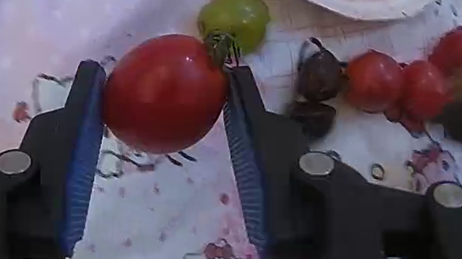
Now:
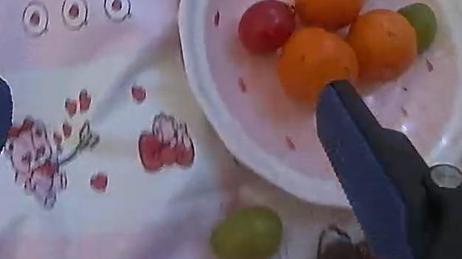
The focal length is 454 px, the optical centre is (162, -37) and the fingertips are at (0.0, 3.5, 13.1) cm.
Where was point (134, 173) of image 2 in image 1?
out of view
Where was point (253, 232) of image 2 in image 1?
[242, 13]
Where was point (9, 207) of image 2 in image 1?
out of view
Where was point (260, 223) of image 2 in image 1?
[248, 8]
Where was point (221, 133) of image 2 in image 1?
out of view
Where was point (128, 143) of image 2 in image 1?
out of view
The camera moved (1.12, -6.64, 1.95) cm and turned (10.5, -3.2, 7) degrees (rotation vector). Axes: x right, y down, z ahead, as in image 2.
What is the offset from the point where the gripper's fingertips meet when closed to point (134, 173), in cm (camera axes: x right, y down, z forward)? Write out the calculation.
Match in image 1: out of view, so can't triangulate
Depth: about 20.0 cm
Right of the camera: about -1.3 cm
Down from the camera: about 10.1 cm
Offset = (right, down, depth) - fingertips = (-1.3, 10.1, 20.0) - (0.0, 3.5, 13.1) = (-1.3, 6.6, 6.9) cm
Is that point where the fingertips would close? no
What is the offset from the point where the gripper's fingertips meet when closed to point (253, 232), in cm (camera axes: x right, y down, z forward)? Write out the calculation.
Match in image 1: (242, 13)
Lens distortion: too large to triangulate
Depth: about 17.3 cm
Right of the camera: about 4.1 cm
Down from the camera: about 12.0 cm
Offset = (right, down, depth) - fingertips = (4.1, 12.0, 17.3) - (0.0, 3.5, 13.1) = (4.1, 8.5, 4.2) cm
Is that point where the fingertips would close? no
